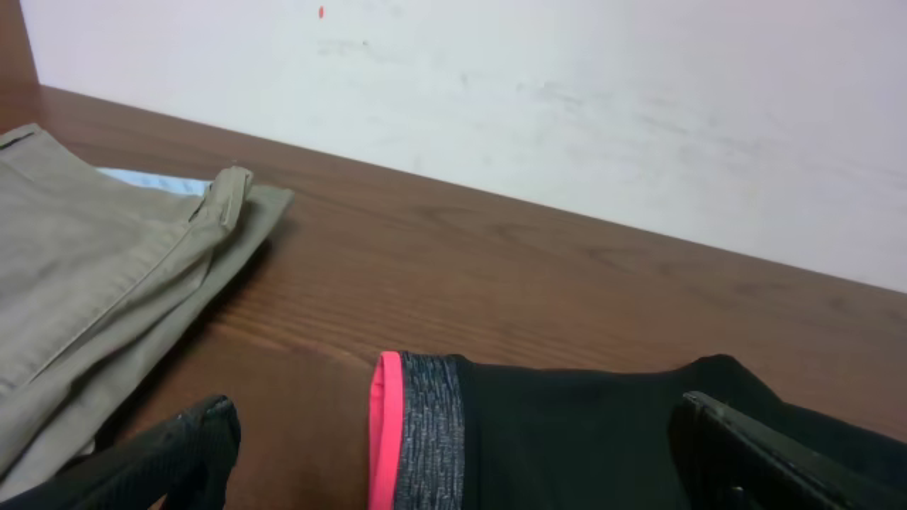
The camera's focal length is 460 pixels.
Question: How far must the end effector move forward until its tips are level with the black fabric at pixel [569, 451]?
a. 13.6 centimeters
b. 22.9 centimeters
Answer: a. 13.6 centimeters

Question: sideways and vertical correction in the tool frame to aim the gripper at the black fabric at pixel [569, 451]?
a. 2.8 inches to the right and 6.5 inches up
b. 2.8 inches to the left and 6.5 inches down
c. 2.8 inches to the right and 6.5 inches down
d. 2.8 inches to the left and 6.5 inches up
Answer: c. 2.8 inches to the right and 6.5 inches down

